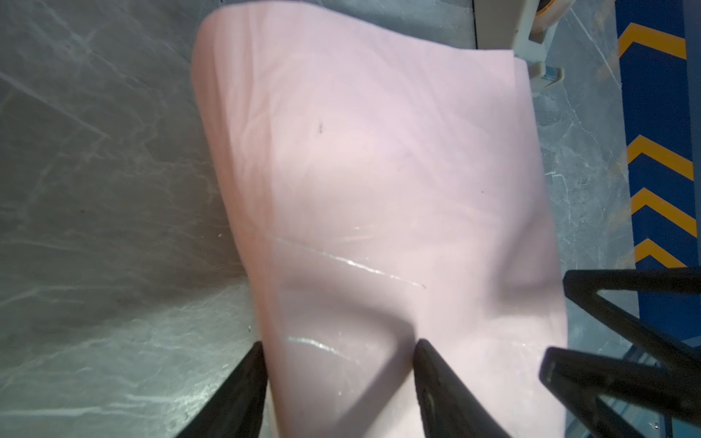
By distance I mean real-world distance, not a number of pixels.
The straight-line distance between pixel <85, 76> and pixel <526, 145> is 211 millimetres.
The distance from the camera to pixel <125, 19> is 117 millimetres.
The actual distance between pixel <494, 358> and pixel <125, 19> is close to 230 millimetres.
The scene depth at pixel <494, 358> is 114 millimetres.
